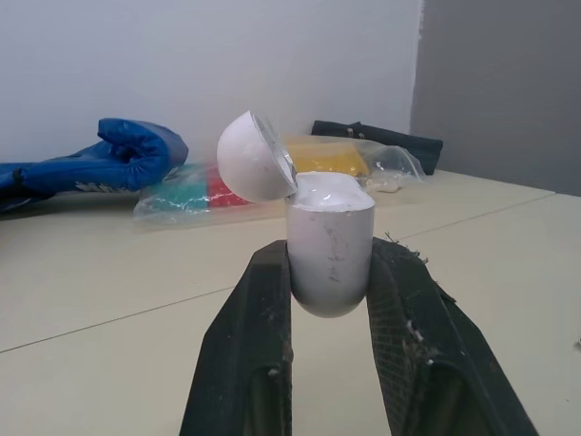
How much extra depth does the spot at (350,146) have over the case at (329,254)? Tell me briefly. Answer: The gap is 524 mm.
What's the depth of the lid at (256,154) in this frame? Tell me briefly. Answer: The camera is 77 mm from the lid at (256,154).
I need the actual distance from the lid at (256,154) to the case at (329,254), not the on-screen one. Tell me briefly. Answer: approx 27 mm
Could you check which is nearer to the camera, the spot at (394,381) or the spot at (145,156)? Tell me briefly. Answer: The spot at (394,381) is closer to the camera.
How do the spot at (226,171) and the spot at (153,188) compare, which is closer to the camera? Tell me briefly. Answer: The nearer one is the spot at (226,171).
